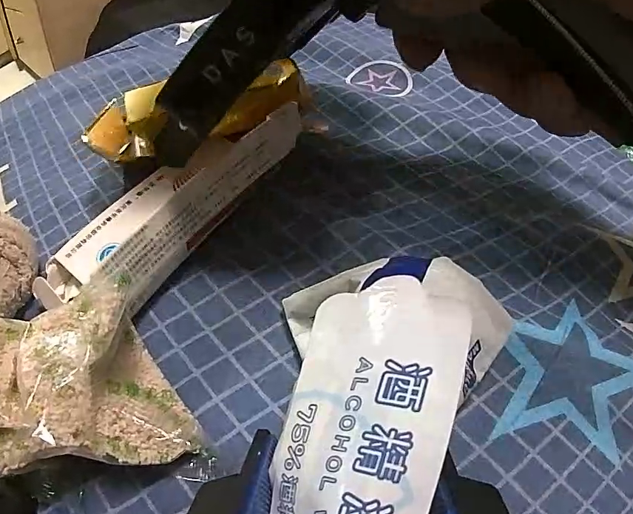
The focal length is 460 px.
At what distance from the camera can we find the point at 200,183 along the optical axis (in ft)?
0.58

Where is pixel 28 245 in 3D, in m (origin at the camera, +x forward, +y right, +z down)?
(0.163, -0.120, -0.010)

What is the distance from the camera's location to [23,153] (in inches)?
10.50

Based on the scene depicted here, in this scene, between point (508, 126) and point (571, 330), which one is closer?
point (571, 330)

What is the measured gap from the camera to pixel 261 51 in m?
0.13

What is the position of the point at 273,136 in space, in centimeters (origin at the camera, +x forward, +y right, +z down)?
(20.0, -1.9, -5.5)

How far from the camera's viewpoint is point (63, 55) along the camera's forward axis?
1.27 meters

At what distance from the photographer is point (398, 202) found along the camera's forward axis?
0.689 feet

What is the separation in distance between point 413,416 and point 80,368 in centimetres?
9.6

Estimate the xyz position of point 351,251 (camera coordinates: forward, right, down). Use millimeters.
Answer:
(188, 14, -3)

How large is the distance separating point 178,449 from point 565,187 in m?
0.23

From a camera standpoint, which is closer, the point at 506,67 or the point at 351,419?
the point at 351,419

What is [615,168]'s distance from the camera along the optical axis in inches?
9.57

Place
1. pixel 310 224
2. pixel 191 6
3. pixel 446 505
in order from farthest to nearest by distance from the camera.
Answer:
pixel 191 6
pixel 310 224
pixel 446 505

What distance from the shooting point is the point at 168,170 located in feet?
0.58

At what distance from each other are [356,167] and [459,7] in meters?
0.12

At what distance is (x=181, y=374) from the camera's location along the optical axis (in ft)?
0.49

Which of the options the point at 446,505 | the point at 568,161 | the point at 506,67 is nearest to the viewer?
the point at 446,505

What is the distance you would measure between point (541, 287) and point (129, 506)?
0.18m

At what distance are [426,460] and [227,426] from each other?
2.99 inches

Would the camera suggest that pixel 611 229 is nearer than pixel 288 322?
No

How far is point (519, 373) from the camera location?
0.15 meters

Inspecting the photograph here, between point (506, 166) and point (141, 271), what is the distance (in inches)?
7.58
